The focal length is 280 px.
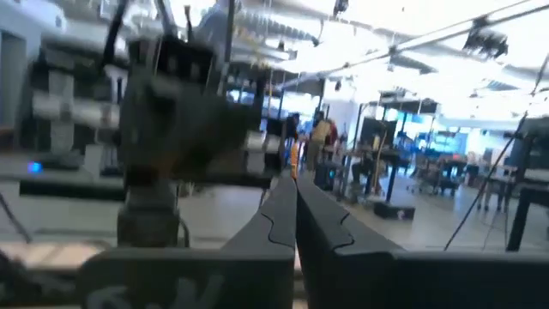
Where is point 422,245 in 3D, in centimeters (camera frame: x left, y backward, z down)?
(-171.6, -316.0, 102.7)

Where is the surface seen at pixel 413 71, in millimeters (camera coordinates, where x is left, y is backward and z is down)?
(-2309, -4540, -1385)

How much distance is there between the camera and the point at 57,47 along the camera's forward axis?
160 millimetres

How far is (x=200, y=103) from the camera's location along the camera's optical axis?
149 mm

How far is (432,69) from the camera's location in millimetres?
4474

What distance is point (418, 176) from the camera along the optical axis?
15.704 feet

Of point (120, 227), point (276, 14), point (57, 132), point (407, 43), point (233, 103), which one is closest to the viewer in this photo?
point (233, 103)

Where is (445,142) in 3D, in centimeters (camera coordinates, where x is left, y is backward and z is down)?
(-289.7, -462.0, -23.5)

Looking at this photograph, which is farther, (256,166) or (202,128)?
(256,166)

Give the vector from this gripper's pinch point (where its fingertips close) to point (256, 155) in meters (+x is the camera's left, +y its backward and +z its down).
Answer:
(0.023, -0.120, -0.019)

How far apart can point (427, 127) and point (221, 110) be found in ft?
17.128

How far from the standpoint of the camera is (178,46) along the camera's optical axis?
22.0cm

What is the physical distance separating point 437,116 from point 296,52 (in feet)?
8.463

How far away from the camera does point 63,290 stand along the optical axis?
385 millimetres

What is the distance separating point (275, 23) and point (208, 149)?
478.4 cm

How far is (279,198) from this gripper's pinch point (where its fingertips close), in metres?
0.027

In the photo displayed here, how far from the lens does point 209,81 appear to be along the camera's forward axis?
0.235m

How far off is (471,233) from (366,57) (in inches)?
117.83

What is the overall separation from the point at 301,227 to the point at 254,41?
16.700 feet

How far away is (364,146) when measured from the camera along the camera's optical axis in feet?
14.952

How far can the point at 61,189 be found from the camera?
725 mm

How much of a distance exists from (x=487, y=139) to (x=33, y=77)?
5.592 m

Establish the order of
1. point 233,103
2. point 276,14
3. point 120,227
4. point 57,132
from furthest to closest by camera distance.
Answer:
1. point 276,14
2. point 120,227
3. point 57,132
4. point 233,103

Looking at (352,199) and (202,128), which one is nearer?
(202,128)

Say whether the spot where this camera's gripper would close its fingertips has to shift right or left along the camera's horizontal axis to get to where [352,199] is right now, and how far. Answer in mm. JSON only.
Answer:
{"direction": "right", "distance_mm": 1331}

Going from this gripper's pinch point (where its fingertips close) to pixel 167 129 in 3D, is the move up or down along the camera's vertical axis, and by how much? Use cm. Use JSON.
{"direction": "up", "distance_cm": 3.5}
